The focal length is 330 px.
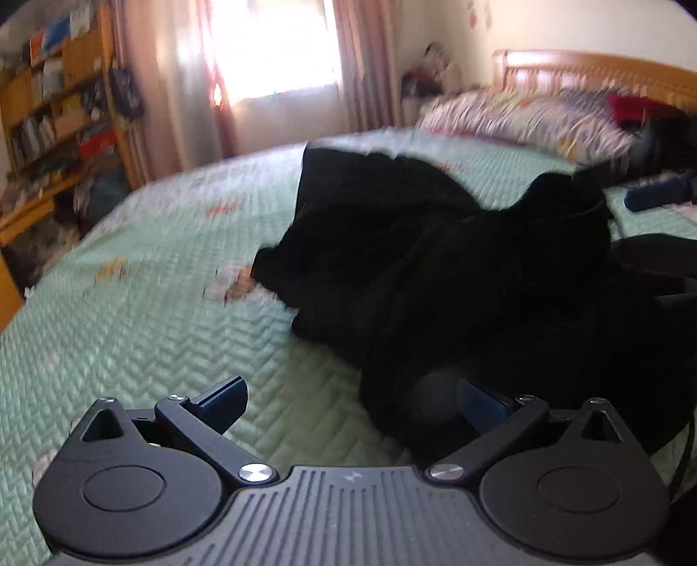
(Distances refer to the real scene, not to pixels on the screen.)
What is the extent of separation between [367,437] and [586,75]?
1.827 meters

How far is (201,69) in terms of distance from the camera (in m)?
1.706

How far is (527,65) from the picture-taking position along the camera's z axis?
4.349 feet

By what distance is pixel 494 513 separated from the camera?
0.046 m

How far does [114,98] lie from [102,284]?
1.909m

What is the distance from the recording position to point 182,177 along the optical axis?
4.386 ft

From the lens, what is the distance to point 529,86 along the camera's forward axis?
1.359 m

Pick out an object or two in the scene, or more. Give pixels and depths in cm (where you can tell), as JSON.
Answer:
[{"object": "crumpled black garment", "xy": [418, 266]}, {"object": "green quilted bed", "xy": [144, 314], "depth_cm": 38.2}]

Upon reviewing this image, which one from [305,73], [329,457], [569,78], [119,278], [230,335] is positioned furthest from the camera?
[305,73]

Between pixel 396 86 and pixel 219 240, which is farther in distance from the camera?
pixel 396 86

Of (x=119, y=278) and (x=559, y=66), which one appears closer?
(x=119, y=278)

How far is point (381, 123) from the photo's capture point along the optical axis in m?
2.317

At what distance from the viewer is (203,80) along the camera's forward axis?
1753mm

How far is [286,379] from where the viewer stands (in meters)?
0.267

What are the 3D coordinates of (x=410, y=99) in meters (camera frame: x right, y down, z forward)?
(0.436, -1.537, 2.126)

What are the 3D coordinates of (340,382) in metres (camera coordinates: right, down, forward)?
(-0.011, 0.066, 0.257)

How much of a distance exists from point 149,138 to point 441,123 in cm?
193.2

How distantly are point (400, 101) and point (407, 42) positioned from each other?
1.942ft
